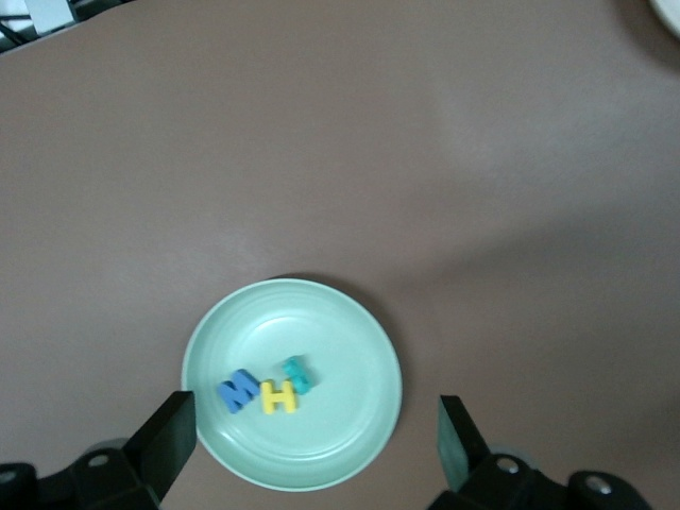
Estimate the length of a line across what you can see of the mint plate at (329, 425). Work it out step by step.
Physical size ≈ 19.9 cm
Edge pixels: (260, 281), (327, 487)
Size in the image = √((327 - 260)² + (487 - 281)²) = 217 px
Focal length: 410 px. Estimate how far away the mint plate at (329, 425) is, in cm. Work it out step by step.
Distance = focal length × physical size / size in the image = 410 × 19.9 / 217 = 37.6 cm
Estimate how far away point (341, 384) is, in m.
0.388
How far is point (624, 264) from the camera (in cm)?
37.1
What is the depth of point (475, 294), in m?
0.381
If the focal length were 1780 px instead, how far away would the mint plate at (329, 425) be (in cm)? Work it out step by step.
Distance = focal length × physical size / size in the image = 1780 × 19.9 / 217 = 163.2 cm
